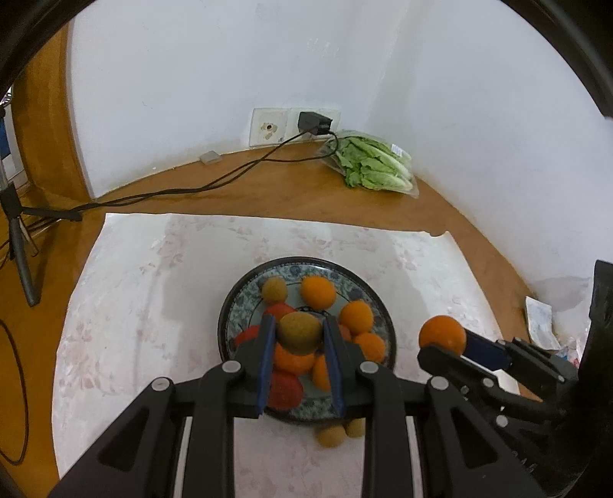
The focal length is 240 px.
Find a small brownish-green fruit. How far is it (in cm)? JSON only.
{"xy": [299, 331], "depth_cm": 11.3}
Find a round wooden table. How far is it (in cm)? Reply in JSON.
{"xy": [268, 192], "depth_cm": 36.9}
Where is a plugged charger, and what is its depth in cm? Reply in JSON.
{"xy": [314, 122], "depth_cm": 43.9}
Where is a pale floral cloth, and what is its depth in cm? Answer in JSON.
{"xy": [134, 307], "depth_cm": 19.6}
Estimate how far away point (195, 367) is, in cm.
18.0
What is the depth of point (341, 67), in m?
0.417
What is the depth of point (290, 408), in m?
0.156
